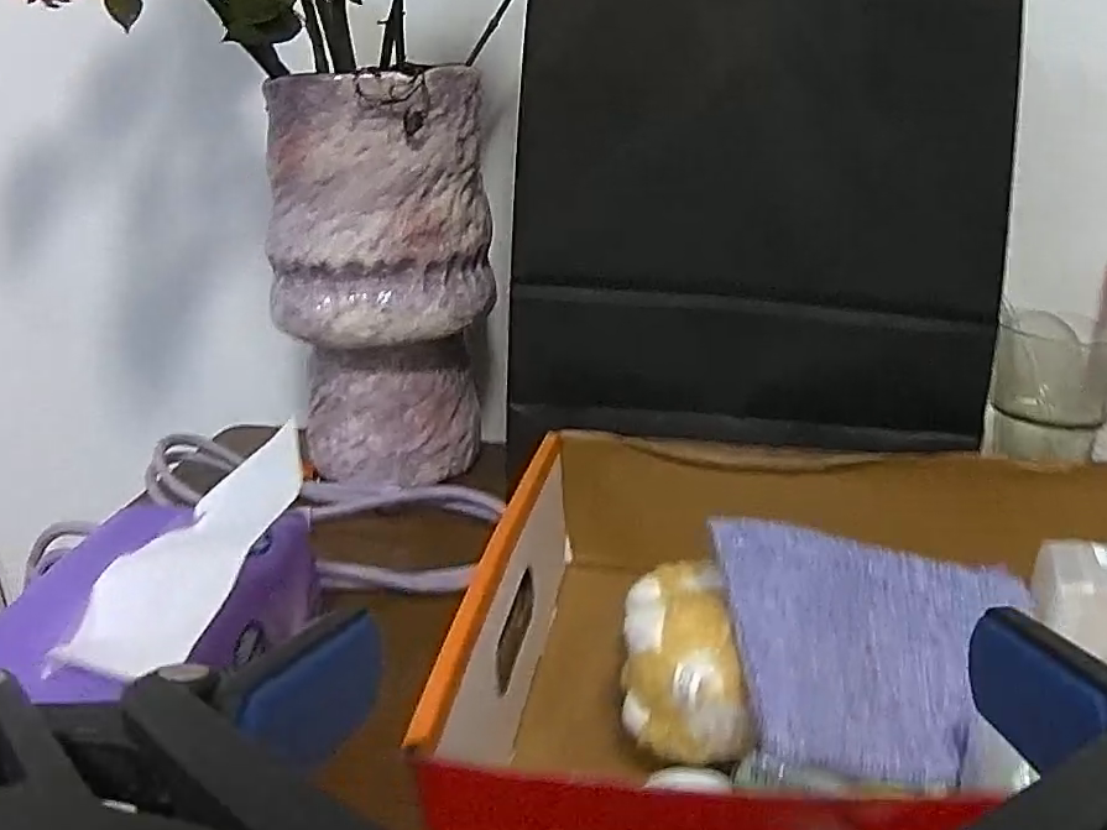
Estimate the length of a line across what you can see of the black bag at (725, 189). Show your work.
Physical size ≈ 24.4 cm
Endpoints: (516, 178), (1008, 205)
Size in the image = √((1008 - 516)² + (205 - 178)²) = 493 px
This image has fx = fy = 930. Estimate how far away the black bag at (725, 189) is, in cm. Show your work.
Distance from the camera = focal length × physical size / size in the image = 930 × 24.4 / 493 = 46.0 cm
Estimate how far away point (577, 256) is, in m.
0.461
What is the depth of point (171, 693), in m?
0.083
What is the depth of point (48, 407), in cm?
64.4
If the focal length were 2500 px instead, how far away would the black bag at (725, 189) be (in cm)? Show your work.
Distance from the camera = focal length × physical size / size in the image = 2500 × 24.4 / 493 = 123.7 cm
